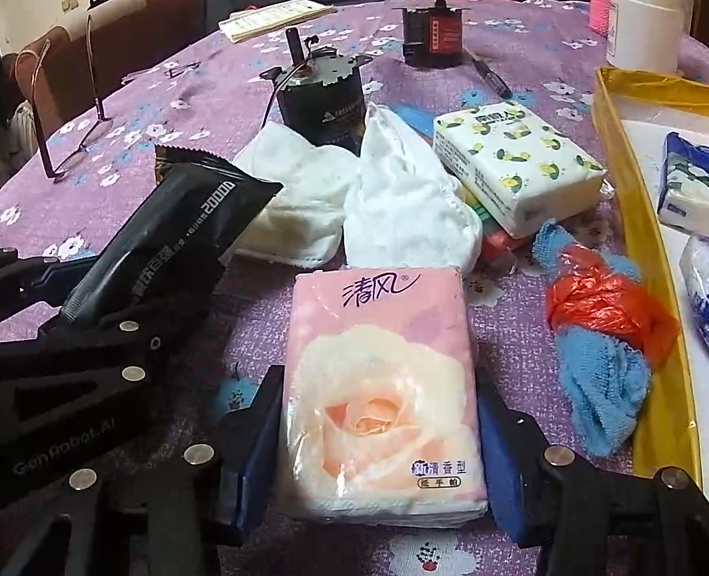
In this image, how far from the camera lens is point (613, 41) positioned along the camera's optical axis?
308mm

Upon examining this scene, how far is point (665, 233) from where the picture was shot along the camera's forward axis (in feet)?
0.552

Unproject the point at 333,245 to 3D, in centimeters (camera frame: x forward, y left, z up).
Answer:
(18.7, 1.0, 2.0)

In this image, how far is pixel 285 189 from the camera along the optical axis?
0.199 m

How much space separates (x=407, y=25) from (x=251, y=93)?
0.167 meters

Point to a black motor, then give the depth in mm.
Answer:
(321,101), 235 mm

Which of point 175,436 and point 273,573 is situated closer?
point 273,573

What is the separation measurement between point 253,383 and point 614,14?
45.7cm

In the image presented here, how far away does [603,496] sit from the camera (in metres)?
0.061

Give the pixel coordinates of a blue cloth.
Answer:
[605, 387]

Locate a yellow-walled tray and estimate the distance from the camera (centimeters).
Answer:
(661,375), 9.9 centimeters

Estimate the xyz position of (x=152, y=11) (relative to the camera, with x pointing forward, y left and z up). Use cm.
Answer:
(126.9, 86.5, 113.6)

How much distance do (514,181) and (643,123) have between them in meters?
0.200

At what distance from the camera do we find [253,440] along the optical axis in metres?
0.086

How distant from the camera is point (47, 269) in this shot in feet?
0.458

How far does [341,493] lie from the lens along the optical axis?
9.0 centimetres

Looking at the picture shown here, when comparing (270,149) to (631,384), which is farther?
(270,149)

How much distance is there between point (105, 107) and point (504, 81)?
50.7 cm

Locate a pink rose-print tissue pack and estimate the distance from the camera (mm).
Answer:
(381,341), 112 mm

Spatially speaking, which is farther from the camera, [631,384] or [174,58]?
[174,58]

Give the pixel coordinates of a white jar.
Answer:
(645, 21)

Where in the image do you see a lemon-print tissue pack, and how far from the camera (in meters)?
(521, 168), 0.152 meters

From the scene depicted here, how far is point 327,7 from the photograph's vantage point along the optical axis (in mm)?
607
